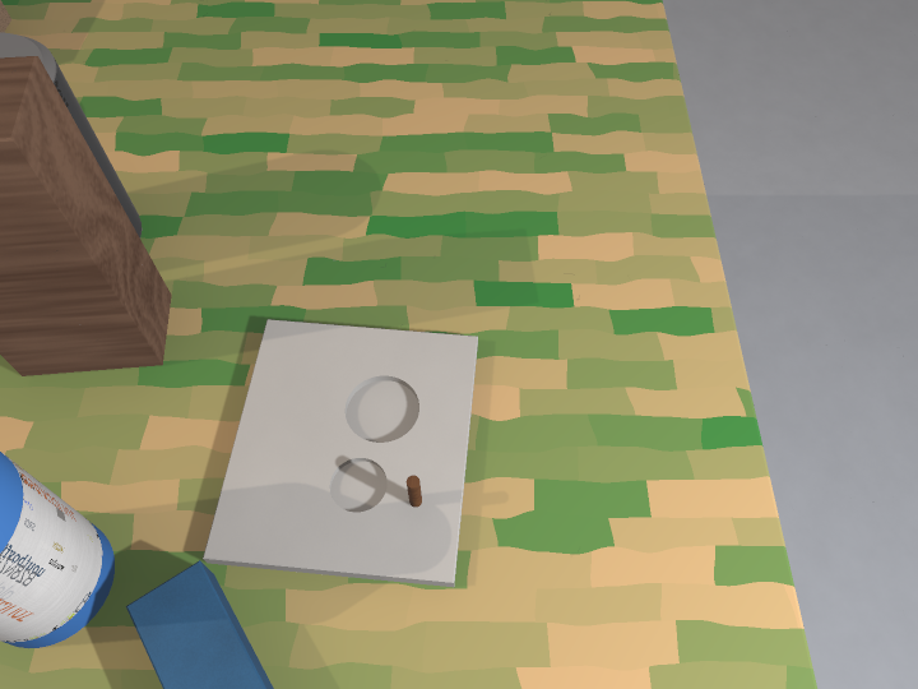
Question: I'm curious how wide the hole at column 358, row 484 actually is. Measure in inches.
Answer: 1.1 inches

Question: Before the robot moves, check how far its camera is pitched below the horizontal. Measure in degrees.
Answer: 59 deg

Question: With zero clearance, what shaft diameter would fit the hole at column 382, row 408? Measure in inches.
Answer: 1.5 inches

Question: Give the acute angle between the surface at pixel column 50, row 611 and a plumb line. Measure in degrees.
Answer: 0 deg

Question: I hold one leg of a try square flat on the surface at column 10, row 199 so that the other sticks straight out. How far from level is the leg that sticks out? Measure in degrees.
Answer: 0 deg

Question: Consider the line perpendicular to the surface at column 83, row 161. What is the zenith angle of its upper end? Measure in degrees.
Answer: 90 deg

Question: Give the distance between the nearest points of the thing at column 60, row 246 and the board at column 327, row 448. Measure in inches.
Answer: 2.0 inches

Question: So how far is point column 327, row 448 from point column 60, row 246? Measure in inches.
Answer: 5.8 inches

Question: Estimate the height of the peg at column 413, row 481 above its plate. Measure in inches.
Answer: 1.0 inches

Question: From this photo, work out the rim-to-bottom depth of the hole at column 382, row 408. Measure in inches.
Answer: 0.2 inches

